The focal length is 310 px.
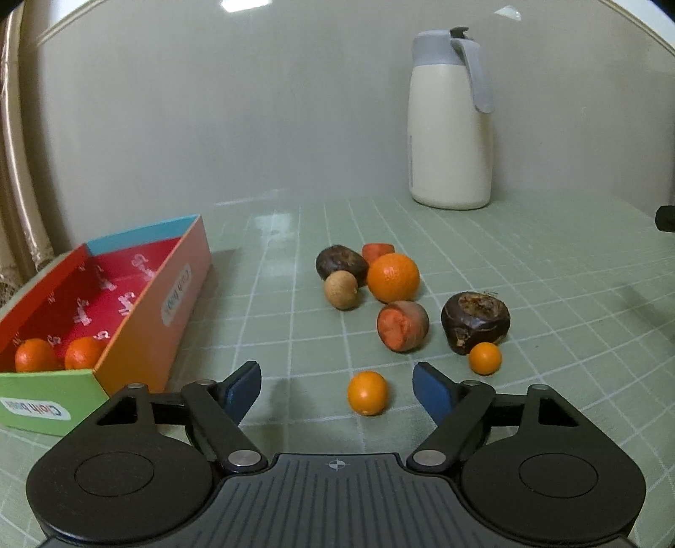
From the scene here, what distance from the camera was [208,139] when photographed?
0.464 meters

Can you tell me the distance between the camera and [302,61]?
409 mm

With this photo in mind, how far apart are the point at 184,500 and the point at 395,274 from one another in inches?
7.71

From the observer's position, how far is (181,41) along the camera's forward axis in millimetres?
366

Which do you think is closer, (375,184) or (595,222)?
(595,222)

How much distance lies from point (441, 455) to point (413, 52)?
47.7 centimetres

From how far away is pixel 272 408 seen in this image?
0.161m

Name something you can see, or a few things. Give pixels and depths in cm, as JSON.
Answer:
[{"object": "cream thermos jug", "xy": [450, 122], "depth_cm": 35.0}, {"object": "tan longan", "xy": [341, 290], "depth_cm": 22.4}, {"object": "colourful cardboard box", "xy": [139, 321], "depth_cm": 15.6}, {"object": "small orange kumquat", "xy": [367, 393], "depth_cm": 14.6}]

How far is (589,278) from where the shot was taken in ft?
0.774

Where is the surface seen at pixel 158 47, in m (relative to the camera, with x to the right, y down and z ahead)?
(-0.314, -0.432, 0.363)

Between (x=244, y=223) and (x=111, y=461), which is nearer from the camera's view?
(x=111, y=461)

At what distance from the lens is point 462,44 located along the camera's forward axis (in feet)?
0.894

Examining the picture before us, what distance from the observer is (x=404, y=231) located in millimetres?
361

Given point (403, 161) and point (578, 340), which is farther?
point (403, 161)

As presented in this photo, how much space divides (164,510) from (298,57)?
21.86 inches

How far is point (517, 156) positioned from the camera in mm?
491

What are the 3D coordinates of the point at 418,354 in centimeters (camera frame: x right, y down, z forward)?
(5.0, 3.9, 18.7)

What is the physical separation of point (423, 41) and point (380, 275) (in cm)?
35.0
